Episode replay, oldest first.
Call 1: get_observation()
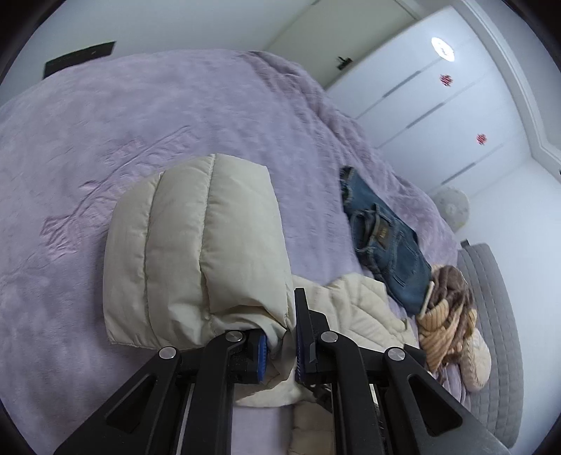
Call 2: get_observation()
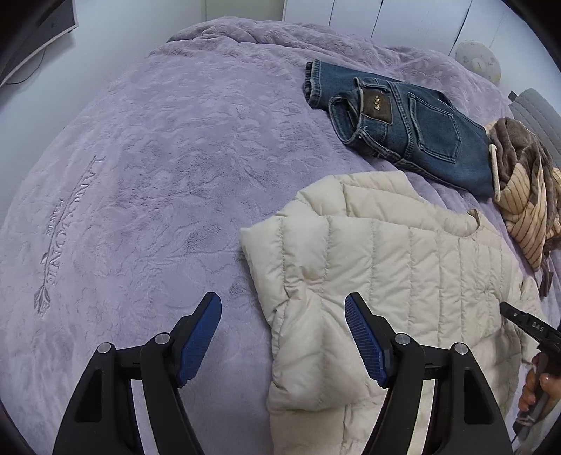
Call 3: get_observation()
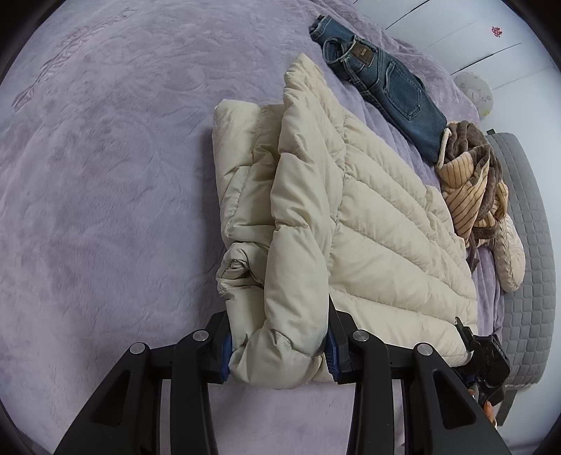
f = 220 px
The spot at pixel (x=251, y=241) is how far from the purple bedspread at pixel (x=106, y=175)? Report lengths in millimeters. 131mm
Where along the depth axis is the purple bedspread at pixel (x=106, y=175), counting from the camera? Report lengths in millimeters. 119mm
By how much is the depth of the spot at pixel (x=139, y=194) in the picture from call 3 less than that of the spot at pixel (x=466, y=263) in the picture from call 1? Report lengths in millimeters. 1110mm
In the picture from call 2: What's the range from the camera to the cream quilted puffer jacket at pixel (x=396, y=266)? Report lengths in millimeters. 184mm
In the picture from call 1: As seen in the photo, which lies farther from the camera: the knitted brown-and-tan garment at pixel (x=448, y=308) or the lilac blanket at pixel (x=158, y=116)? the knitted brown-and-tan garment
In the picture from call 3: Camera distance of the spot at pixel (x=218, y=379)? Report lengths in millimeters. 63mm
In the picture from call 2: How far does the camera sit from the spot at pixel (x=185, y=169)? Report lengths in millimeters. 227mm
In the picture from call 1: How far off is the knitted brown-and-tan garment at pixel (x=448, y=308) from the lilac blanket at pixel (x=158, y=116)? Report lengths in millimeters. 904mm
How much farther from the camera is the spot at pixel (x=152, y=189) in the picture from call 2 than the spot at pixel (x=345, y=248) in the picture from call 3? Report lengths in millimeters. 69mm
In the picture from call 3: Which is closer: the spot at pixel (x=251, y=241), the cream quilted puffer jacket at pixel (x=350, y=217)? the spot at pixel (x=251, y=241)
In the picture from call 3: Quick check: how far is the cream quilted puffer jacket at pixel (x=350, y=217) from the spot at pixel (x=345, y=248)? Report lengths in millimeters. 23mm
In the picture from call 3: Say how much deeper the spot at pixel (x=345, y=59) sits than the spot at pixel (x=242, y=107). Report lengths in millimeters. 143mm
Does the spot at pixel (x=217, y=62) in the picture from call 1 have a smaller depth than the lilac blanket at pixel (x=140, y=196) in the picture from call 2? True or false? false
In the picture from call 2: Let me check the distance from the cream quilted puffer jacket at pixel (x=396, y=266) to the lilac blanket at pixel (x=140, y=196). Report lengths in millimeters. 281mm
